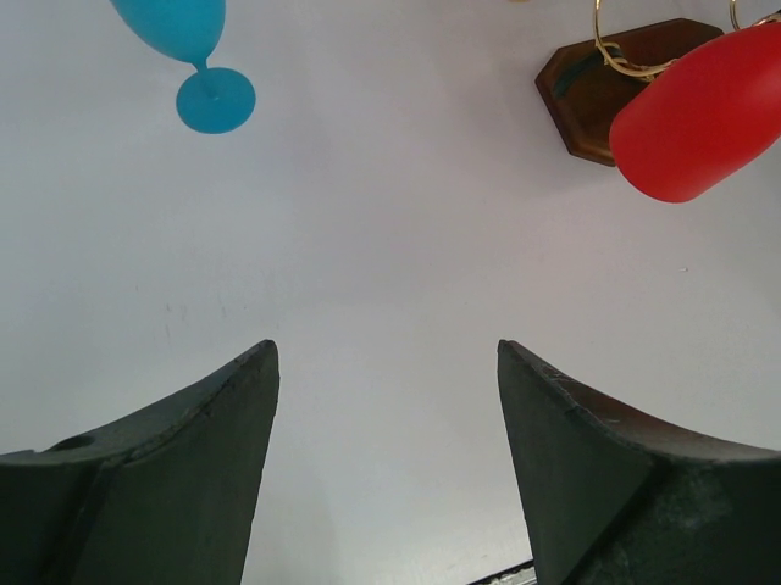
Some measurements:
(1) the thin blue disc how wide
Give it in inches. Number only.
Solution: 3.0
